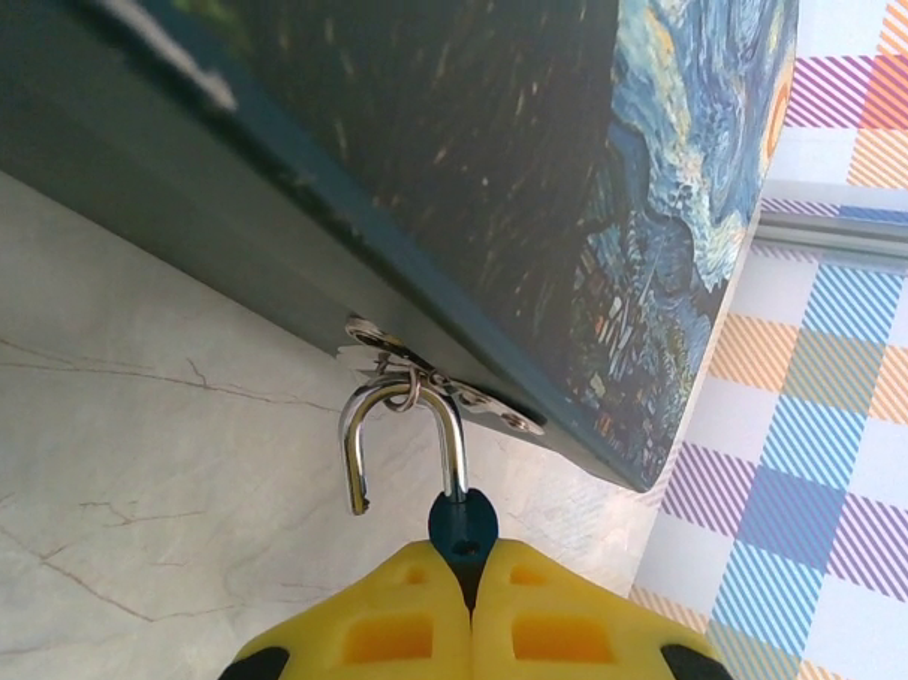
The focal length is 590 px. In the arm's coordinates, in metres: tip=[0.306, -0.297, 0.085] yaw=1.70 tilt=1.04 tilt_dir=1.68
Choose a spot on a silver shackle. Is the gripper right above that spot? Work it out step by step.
Silver shackle: pixel (388, 387)
Going straight down, the gripper lands at: (204, 458)
Gap right in the picture ~ 0.008 m
Gap up in the picture ~ 0.025 m
Picture right, in the arm's axes = (cos(yaw), sin(yaw)) = (cos(1.70), sin(1.70)) = (-0.129, 0.992)
Picture up, in the arm's axes = (-sin(yaw), cos(yaw)) = (-0.992, -0.129)
Move = gap right * picture right + gap up * picture up = 0.008 * (-0.129, 0.992) + 0.025 * (-0.992, -0.129) = (-0.026, 0.005) m
Goal = tip + move = (0.306, -0.297) + (-0.026, 0.005) = (0.280, -0.292) m
Distance to move = sqrt((-0.026)**2 + 0.005**2) = 0.026 m
Lined up (within 0.02 m)? 0.026 >= 0.02, so no
